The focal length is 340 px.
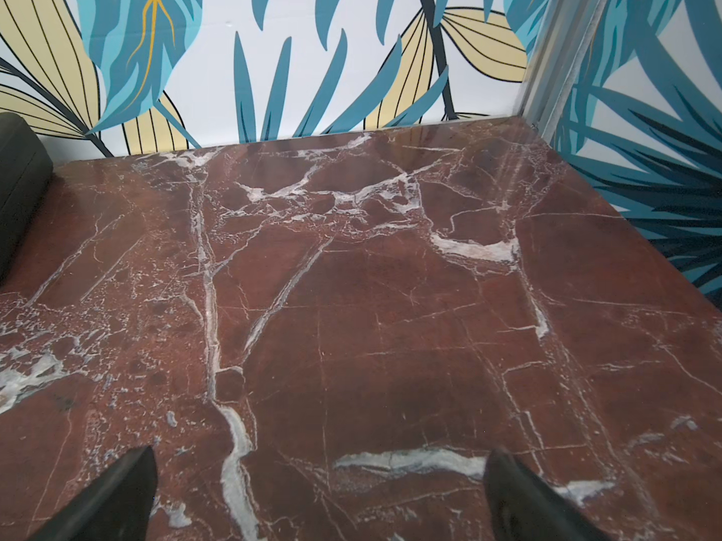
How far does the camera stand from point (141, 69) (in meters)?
0.355

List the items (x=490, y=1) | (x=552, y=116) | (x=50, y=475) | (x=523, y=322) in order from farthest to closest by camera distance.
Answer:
(x=552, y=116) → (x=490, y=1) → (x=523, y=322) → (x=50, y=475)

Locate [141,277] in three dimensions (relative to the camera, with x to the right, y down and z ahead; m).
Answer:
(-0.175, 0.005, 0.249)

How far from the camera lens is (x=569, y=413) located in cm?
20.1

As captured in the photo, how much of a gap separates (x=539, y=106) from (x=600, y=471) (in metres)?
0.415

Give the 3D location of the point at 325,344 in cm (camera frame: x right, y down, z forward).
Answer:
(-2.5, 4.5, 21.9)

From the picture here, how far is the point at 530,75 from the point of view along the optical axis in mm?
456

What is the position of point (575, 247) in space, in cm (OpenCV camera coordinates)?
(16.4, -1.7, 29.0)

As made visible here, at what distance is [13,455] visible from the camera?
0.162 meters

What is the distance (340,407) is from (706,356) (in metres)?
0.218

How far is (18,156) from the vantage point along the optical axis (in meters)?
0.289

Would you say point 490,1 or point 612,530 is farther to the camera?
point 490,1

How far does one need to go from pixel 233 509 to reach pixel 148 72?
420 millimetres

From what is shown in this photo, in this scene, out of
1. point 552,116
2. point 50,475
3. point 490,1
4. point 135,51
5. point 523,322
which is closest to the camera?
point 50,475

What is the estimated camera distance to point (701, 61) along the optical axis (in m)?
0.310

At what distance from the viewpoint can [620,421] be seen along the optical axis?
0.656 ft

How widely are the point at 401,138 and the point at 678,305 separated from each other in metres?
0.274

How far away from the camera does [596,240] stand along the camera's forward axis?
29.6 centimetres

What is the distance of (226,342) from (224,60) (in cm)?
32.0

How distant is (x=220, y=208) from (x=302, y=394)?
195mm

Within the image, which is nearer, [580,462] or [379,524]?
[379,524]

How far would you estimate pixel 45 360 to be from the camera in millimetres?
199

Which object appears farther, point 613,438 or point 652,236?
point 652,236
